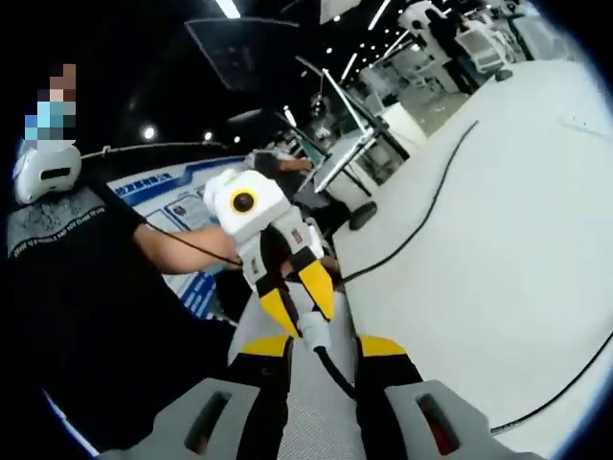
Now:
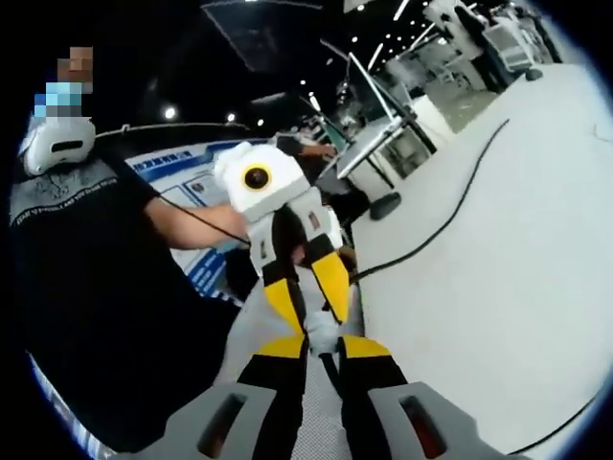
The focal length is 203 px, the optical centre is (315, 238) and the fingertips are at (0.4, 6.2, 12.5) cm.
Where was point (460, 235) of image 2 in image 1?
[434, 234]
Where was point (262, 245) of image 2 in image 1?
[253, 262]
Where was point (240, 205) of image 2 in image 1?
[230, 228]
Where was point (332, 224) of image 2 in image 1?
[314, 238]
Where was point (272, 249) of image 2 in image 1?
[262, 265]
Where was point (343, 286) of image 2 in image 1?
[328, 289]
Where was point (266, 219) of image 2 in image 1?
[255, 239]
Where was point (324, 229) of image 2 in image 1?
[306, 243]
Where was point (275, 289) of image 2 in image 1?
[269, 299]
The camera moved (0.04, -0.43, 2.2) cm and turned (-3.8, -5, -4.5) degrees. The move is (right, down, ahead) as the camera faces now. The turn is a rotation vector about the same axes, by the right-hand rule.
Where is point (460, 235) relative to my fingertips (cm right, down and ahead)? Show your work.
Match in image 1: (434, 234)
Lens distortion: too large to triangulate
Estimated depth ≈ 25.4 cm
Right of the camera ≈ 22.3 cm
Down from the camera ≈ -0.5 cm
From the fingertips = (right, down, depth) − fingertips = (22.3, -0.5, 25.4) − (0.4, 6.2, 12.5) = (21.9, -6.7, 12.9) cm
Between the fingers? no
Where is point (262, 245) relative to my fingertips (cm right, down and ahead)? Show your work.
Match in image 1: (253, 262)
Lens distortion: small
Corrected for the turn = (253, 262) rotated by (3.8, 5, 4.5) degrees = (271, 244)
Shift in x = 271 − 262 = 9 px, too small to triangulate
Estimated depth ≈ 17.7 cm
Right of the camera = (x − centre x) × depth ÷ focal length = (262 − 315) × 17.7 ÷ 203 = -4.6 cm
Down from the camera = (y − centre y) × depth ÷ focal length = (245 − 238) × 17.7 ÷ 203 = 0.6 cm
From the fingertips = (right, down, depth) − fingertips = (-4.6, 0.6, 17.7) − (0.4, 6.2, 12.5) = (-5.0, -5.6, 5.2) cm
Between the fingers? no
